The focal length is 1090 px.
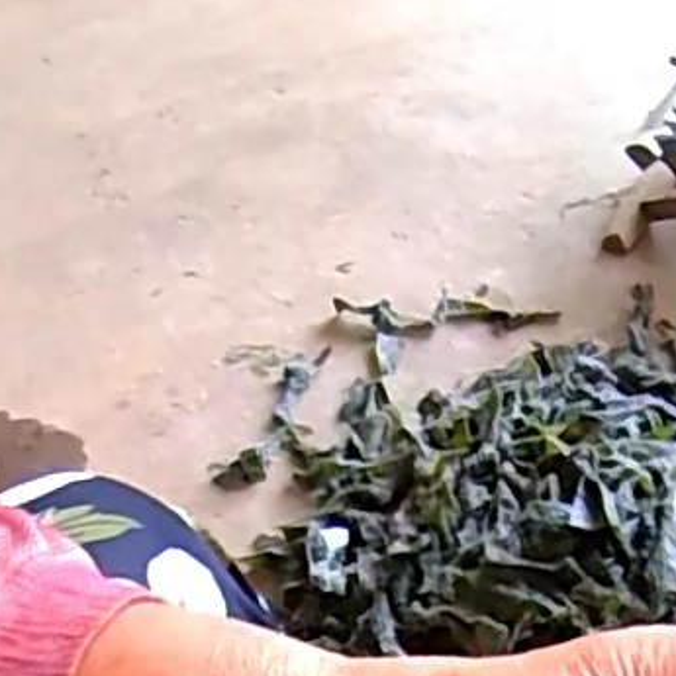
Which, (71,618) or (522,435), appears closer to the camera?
(71,618)

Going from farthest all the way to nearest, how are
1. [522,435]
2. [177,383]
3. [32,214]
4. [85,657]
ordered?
[32,214]
[177,383]
[522,435]
[85,657]

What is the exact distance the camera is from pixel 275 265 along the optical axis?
106.8 cm

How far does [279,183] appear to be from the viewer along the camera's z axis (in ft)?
3.88

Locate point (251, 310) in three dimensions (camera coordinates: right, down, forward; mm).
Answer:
(-81, -27, 1044)

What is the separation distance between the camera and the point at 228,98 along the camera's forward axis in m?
1.35

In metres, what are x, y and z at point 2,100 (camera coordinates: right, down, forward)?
(-0.406, -0.288, 1.328)

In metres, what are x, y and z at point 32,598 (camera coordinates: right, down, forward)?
(-0.060, 0.051, 0.227)

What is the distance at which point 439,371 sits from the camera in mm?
959

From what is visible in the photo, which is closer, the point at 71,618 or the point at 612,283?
the point at 71,618

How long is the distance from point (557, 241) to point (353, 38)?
1.805 feet

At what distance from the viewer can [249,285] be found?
1.05m

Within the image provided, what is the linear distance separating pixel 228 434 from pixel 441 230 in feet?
1.11

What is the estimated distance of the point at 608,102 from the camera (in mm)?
1431

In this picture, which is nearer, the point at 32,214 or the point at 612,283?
the point at 612,283

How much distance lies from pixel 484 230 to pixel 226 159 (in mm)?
324

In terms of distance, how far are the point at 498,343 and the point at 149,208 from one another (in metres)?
0.44

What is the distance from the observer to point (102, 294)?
107.6cm

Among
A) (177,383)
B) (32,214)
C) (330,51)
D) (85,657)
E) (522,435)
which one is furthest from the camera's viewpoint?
(330,51)

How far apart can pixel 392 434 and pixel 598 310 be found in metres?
0.25

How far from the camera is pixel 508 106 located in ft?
4.17

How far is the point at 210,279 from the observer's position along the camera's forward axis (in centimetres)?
104.8

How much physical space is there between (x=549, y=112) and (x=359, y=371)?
0.47 metres
